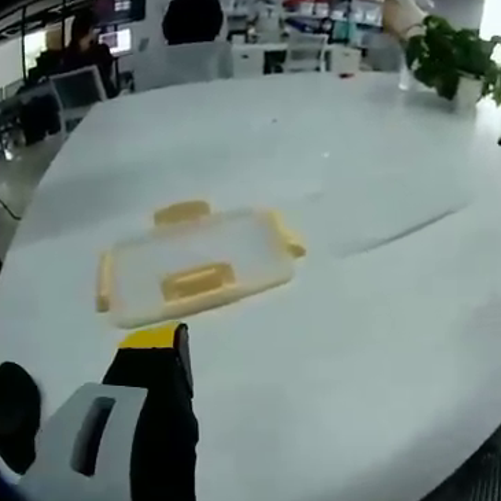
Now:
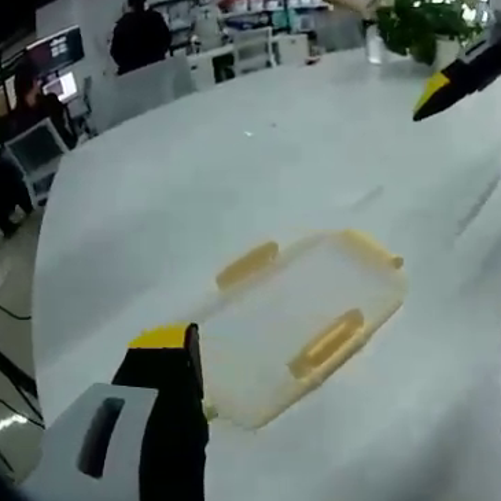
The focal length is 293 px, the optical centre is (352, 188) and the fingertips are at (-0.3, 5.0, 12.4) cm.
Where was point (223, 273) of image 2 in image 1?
[158, 213]
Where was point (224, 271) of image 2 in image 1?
[159, 211]
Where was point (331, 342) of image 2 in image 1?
[199, 281]
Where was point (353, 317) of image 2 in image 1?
[223, 269]
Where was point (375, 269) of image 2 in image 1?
[274, 249]
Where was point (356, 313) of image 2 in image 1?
[227, 267]
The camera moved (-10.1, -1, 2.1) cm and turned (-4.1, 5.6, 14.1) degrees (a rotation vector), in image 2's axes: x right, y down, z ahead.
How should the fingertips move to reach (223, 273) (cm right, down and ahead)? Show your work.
In image 1: (158, 213)
Lens distortion: too large to triangulate
Estimated depth ≈ 19.9 cm
Right of the camera ≈ -9.8 cm
Down from the camera ≈ 6.4 cm
From the fingertips = (right, down, depth) - fingertips = (-9.8, 6.4, 19.9) - (-0.3, 5.0, 12.4) = (-9.5, 1.4, 7.5) cm
Would closing now pinch that exact spot? no
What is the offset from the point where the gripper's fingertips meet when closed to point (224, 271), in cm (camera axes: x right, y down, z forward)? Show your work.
In image 1: (159, 211)
Lens distortion: too large to triangulate
Estimated depth ≈ 20.0 cm
Right of the camera ≈ -9.7 cm
Down from the camera ≈ 6.2 cm
From the fingertips = (right, down, depth) - fingertips = (-9.7, 6.2, 20.0) - (-0.3, 5.0, 12.4) = (-9.4, 1.2, 7.6) cm
Would closing now pinch that exact spot? no
